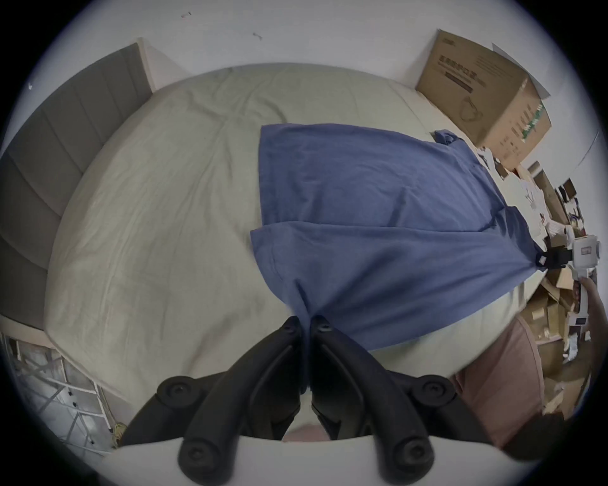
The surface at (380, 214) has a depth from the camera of 21.4 centimetres.
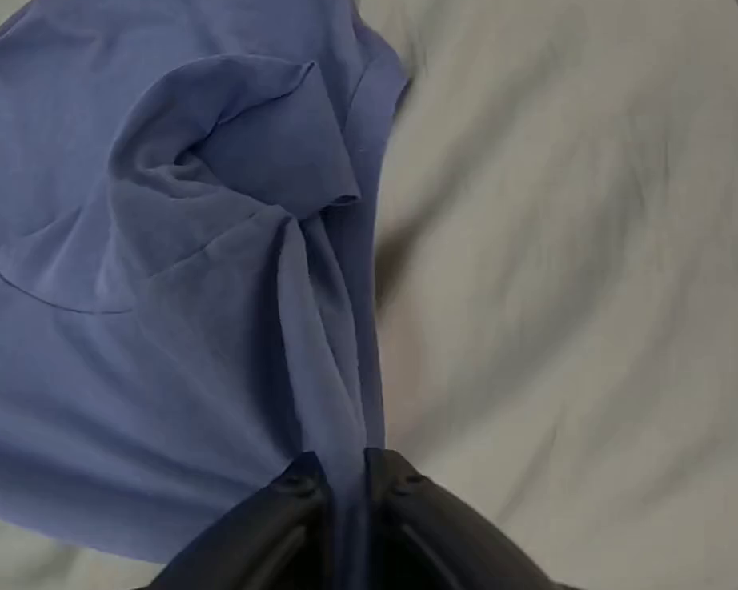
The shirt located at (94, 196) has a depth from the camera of 19.5 centimetres.
